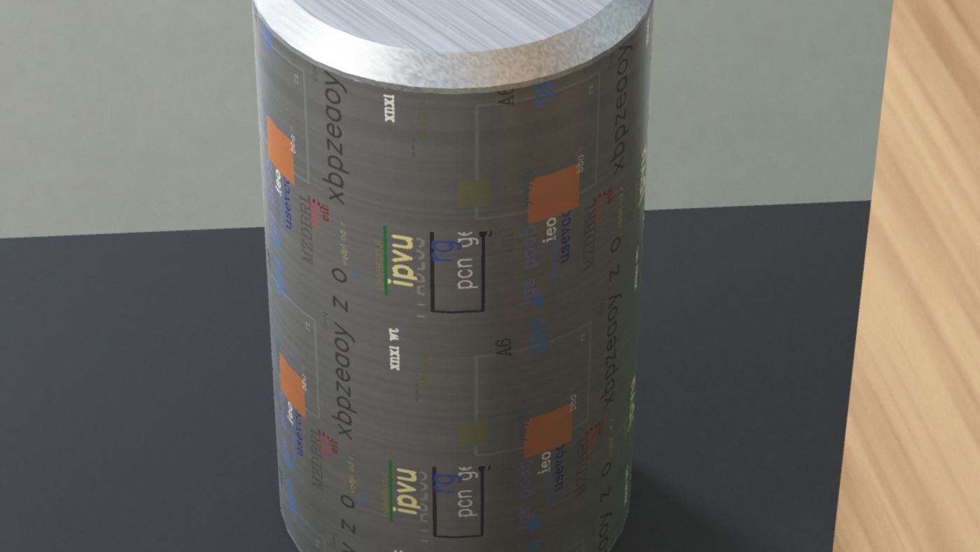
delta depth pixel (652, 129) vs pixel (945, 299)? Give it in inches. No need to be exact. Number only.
21

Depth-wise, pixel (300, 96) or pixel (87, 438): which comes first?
pixel (300, 96)

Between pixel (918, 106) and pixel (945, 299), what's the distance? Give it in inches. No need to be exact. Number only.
1

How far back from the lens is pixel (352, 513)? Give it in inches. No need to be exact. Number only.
20

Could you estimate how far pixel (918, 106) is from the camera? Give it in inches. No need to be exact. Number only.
14

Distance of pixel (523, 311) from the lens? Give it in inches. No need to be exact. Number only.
18

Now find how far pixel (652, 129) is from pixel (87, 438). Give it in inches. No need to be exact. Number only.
14

